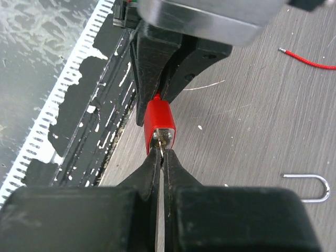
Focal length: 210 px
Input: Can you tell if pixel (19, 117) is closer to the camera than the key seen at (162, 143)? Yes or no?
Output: No
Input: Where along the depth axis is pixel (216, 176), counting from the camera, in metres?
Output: Roughly 0.336 metres from the viewpoint.
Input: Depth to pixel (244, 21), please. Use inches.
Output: Roughly 2.5 inches from the viewpoint.
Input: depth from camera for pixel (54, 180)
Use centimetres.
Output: That's 31.9 centimetres.
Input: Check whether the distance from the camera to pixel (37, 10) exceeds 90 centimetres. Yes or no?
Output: No
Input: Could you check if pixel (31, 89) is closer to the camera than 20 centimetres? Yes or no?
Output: No
